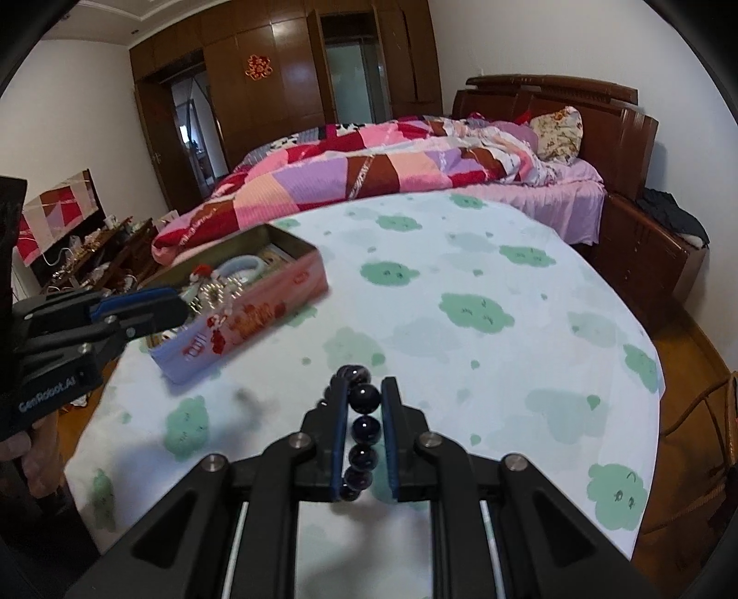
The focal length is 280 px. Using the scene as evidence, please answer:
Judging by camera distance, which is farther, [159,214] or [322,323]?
[159,214]

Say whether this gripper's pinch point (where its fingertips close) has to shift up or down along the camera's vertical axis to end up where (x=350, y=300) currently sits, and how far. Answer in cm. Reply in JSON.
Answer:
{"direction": "up", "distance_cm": 5.1}

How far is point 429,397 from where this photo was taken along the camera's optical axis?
186mm

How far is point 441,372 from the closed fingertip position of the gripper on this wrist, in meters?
0.09

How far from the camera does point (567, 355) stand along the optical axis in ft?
0.59

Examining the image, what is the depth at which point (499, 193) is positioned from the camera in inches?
34.62

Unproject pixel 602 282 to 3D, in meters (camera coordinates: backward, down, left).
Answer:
(-0.228, -0.036, -0.271)

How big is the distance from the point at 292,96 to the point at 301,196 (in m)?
2.60

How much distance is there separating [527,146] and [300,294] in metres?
1.34

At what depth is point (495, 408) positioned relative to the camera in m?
0.17

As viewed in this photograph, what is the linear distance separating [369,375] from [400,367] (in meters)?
0.08

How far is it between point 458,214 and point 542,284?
18.1 centimetres

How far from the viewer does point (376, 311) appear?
262 millimetres

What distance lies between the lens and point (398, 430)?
84 mm

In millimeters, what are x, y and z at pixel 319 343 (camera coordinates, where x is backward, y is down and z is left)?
(-242, 25, 35)

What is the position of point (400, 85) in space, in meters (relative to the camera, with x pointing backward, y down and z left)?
(-2.386, -2.596, -0.456)

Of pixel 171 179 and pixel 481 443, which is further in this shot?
pixel 171 179

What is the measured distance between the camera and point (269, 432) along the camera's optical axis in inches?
7.13

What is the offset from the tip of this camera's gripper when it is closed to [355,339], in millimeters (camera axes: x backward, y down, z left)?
(-111, -15, 5)

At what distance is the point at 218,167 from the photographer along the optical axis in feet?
12.62

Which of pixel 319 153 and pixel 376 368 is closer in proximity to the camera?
pixel 376 368

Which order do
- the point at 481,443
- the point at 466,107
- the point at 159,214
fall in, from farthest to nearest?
the point at 159,214 > the point at 466,107 > the point at 481,443

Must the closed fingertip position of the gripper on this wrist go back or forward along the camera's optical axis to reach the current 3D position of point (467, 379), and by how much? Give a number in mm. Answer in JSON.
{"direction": "forward", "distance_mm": 61}

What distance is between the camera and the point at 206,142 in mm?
3410

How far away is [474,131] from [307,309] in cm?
146.4

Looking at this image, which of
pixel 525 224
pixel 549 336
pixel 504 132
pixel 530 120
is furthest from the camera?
pixel 530 120

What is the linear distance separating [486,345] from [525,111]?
2.00 m
